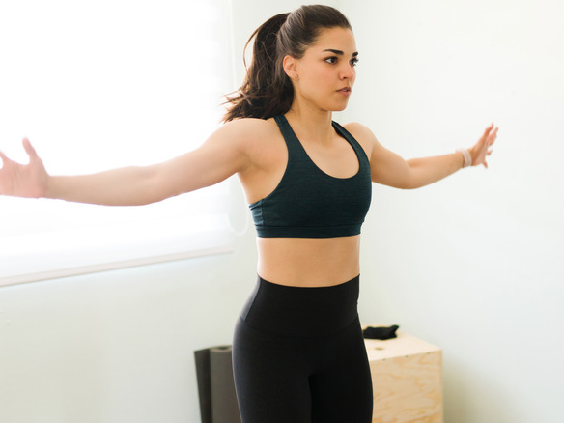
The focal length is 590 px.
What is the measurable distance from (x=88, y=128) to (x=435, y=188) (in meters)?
1.51

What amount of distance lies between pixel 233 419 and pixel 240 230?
0.90 meters

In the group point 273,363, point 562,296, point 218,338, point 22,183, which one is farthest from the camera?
point 218,338

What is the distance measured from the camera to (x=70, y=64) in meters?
2.54

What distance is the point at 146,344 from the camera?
279 centimetres

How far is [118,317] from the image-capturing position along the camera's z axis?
2720 mm

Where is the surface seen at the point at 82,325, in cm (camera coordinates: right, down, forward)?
(-88, 51, 265)

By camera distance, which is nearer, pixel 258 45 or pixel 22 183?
pixel 22 183

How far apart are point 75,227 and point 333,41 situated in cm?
162

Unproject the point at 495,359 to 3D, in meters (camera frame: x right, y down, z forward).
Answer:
(0.84, 0.58, 2.30)

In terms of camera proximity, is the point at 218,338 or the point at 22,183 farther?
the point at 218,338

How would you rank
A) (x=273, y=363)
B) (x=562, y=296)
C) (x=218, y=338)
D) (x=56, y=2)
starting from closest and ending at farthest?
(x=273, y=363) < (x=562, y=296) < (x=56, y=2) < (x=218, y=338)

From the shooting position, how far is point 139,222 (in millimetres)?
2696

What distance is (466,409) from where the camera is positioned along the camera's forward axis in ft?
8.15

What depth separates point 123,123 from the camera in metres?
2.65

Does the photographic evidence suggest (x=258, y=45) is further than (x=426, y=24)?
No

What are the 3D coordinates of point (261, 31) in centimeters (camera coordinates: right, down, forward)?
(-5, -46, 152)

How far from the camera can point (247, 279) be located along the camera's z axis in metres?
3.03

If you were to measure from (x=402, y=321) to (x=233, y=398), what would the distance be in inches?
34.5

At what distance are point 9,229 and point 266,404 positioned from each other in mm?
1579

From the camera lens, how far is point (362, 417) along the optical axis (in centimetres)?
142

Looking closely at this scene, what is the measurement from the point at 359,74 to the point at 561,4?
1245 millimetres

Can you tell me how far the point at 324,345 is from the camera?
1388 mm
